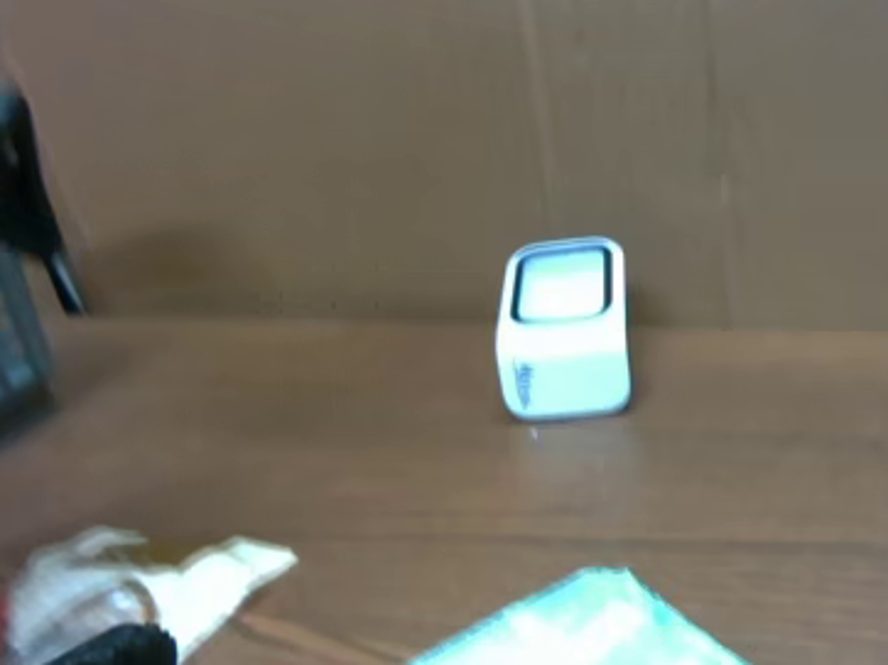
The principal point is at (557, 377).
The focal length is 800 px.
Estimate the offset from the camera to the small white box-shaped plastic scanner in centimeters, expressed along x right, y down, z forward. Answer: (0.3, -2.2, 53.4)
